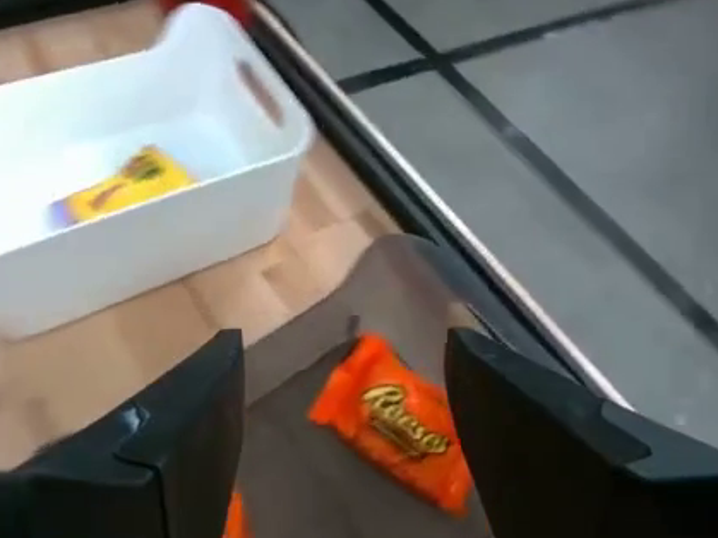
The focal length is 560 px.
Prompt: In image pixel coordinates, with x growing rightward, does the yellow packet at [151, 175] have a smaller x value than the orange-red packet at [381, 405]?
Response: yes

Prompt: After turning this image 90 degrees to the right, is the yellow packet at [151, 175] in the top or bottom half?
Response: top

